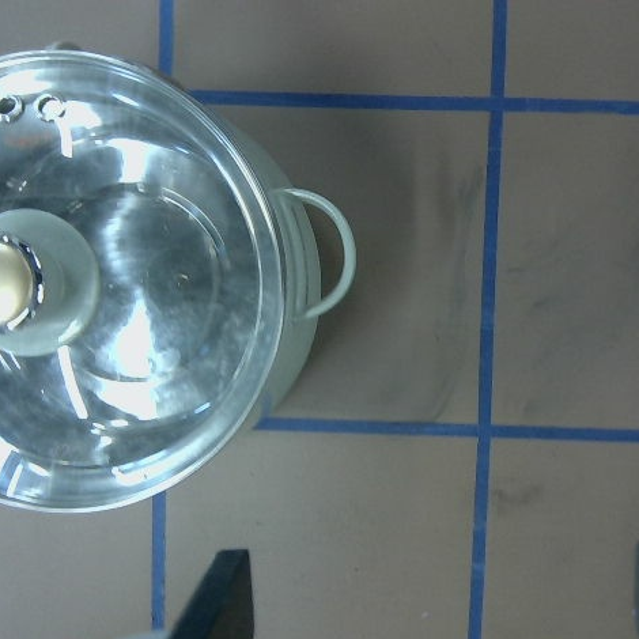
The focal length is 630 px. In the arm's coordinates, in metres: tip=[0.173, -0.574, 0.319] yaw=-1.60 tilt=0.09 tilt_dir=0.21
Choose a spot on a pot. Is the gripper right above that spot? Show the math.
Pot: pixel (139, 302)
Spot straight below the gripper: (418, 400)
Error right in the image: about -0.181 m
Error up in the image: about 0.076 m
Image right, in the arm's axes = (cos(yaw), sin(yaw)) = (cos(-1.60), sin(-1.60)) = (-0.029, -1.000)
Image up, in the arm's axes = (-sin(yaw), cos(yaw)) = (1.000, -0.029)
Move = error right * image right + error up * image up = -0.181 * (-0.029, -1.000) + 0.076 * (1.000, -0.029) = (0.081, 0.179) m
New position = tip + move = (0.173, -0.574) + (0.081, 0.179) = (0.254, -0.395) m
Distance to move = sqrt(0.081^2 + 0.179^2) = 0.196 m
Lined up (within 0.02 m)? 0.196 >= 0.02, so no
